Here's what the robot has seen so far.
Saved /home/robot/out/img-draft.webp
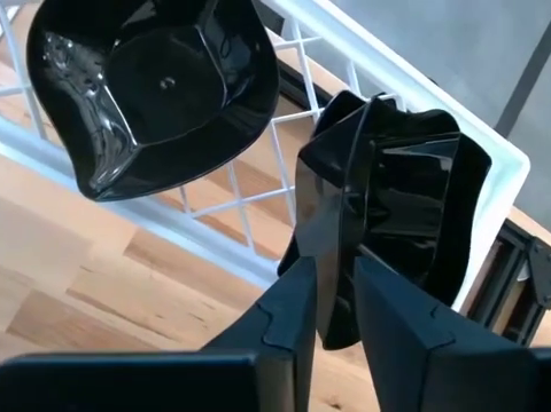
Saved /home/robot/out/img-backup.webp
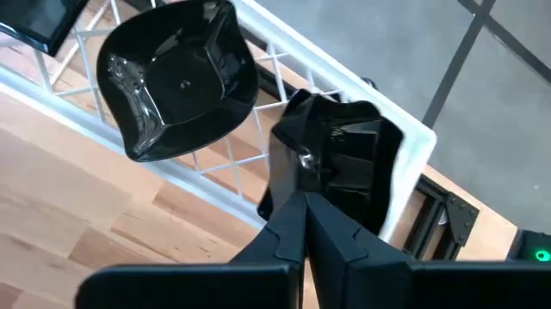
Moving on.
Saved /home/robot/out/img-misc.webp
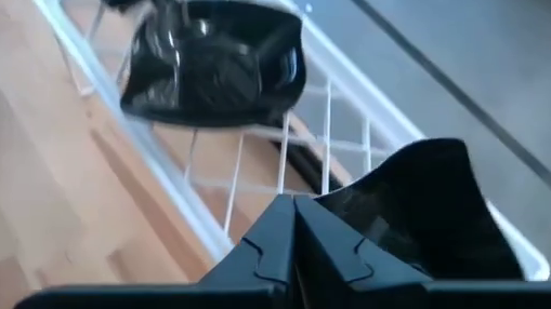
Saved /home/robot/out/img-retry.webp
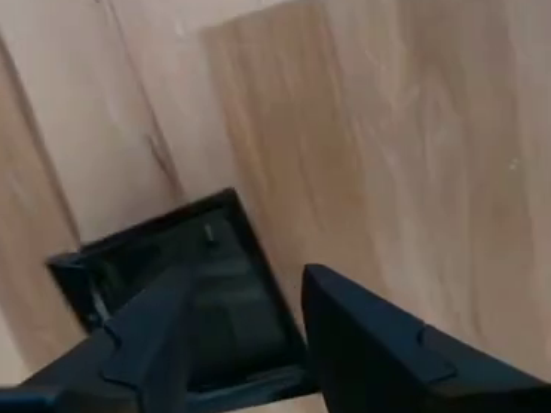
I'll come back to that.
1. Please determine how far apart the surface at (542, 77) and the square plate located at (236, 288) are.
91 millimetres.
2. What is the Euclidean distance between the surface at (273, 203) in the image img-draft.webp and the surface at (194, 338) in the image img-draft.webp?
138 millimetres.
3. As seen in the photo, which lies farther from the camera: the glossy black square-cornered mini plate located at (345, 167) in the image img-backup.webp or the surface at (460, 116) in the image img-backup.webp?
The surface at (460, 116) in the image img-backup.webp.
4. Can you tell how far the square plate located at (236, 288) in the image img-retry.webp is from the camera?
137 millimetres.
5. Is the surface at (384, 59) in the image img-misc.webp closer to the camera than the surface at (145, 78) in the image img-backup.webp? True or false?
False.
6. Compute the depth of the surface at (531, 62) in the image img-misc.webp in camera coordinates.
2047 millimetres.
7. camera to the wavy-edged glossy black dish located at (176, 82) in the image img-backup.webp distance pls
174 millimetres.
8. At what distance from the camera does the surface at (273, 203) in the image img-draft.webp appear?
337 millimetres.
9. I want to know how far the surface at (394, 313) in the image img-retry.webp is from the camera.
82 millimetres.
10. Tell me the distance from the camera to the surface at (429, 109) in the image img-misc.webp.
1703 millimetres.
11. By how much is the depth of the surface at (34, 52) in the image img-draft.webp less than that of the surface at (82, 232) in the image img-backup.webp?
158 millimetres.
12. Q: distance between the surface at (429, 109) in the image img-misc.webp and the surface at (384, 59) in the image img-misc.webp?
337 millimetres.
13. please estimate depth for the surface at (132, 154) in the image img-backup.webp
160 millimetres.
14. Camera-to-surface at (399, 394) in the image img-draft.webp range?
67 millimetres.
